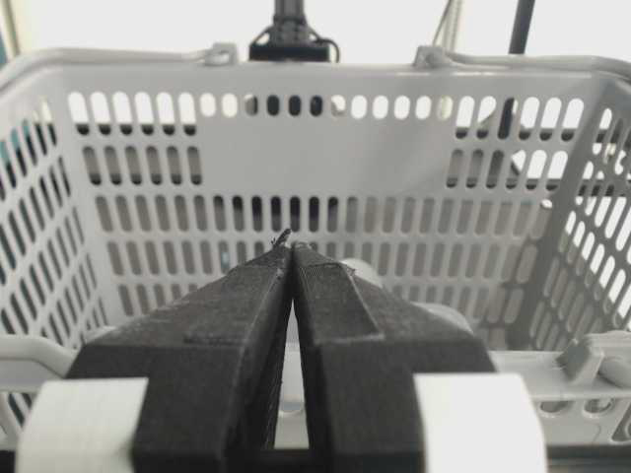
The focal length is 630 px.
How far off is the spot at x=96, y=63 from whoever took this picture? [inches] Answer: Relative to the camera, the spot at x=96, y=63 sits at a depth of 14.8 inches.
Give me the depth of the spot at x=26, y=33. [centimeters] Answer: Seen from the camera, the spot at x=26, y=33 lies at a depth of 101.5 centimeters.
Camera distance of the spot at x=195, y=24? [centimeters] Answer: The range from the camera to the spot at x=195, y=24 is 99.7 centimeters.
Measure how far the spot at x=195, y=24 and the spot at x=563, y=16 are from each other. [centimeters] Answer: Measured in 3D, the distance from the spot at x=195, y=24 to the spot at x=563, y=16 is 63.5 centimeters.
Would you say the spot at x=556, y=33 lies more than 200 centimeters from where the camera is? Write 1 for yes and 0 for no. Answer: 0
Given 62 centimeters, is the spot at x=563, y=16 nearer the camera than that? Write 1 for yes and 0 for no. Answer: 0
